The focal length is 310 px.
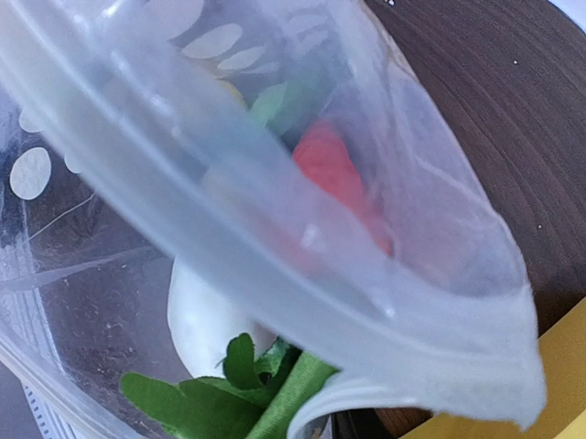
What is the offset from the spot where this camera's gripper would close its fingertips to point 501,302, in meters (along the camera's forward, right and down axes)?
(0.092, 0.144, 0.006)

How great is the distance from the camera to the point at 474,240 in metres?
0.20

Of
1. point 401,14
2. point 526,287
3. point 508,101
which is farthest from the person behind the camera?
point 401,14

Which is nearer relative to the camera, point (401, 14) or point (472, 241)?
point (472, 241)

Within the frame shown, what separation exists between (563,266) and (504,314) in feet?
0.20

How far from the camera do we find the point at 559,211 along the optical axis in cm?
18.0

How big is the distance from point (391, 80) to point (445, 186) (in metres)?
0.10

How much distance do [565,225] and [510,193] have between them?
5.5 centimetres

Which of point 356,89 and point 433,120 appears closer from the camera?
point 433,120

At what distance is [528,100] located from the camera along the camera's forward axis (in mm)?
203

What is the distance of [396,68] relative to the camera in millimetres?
240

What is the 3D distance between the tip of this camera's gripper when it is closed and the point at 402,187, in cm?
16.7

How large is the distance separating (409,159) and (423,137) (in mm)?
22

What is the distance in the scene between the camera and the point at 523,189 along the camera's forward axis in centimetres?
19.2

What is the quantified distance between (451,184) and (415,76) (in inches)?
3.88

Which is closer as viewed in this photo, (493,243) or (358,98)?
(493,243)

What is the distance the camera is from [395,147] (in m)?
0.23

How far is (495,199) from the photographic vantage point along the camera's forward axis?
196 millimetres

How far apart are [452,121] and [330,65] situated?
117 millimetres

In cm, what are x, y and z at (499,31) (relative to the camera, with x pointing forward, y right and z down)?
(22.2, 19.9, -18.3)

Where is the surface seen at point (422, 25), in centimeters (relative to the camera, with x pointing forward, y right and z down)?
(24.2, 12.0, -18.5)

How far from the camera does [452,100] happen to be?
0.722 feet

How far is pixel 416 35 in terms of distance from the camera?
241 millimetres

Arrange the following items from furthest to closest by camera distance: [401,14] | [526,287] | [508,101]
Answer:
[401,14]
[508,101]
[526,287]

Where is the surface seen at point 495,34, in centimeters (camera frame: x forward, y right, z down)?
(22.3, 19.3, -17.8)
